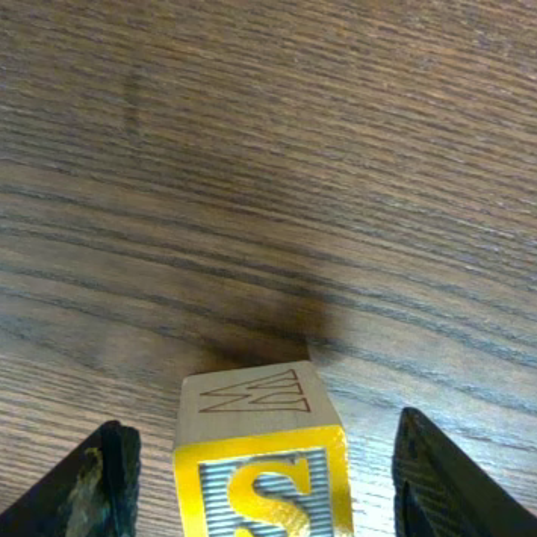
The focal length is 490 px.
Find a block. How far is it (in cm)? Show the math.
Pixel: (259, 440)
Opposite edges: (174, 464), (346, 450)
Apparent span = √((346 - 174)² + (464 - 450)²) = 173 px
Real span ≈ 2.9 cm
Distance = focal length · real span / apparent span = 490 · 2.9 / 173 = 8.2 cm
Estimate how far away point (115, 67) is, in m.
0.101
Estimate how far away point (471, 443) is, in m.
0.120
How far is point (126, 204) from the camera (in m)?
0.106
